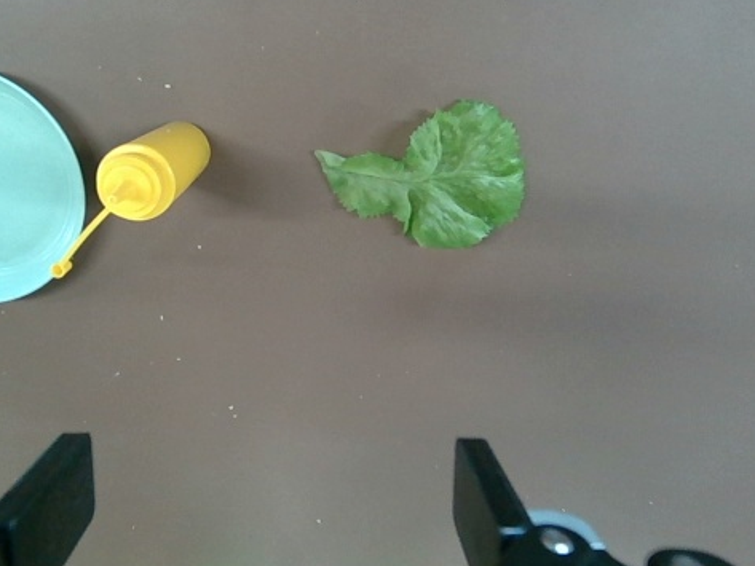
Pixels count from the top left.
In this camera frame, the fingers aim at the lettuce once they move up.
The axial distance from the jaws to the lettuce is 13.6 in.
The left/right gap between the gripper fingers and the lettuce measures 4.4 in to the right.
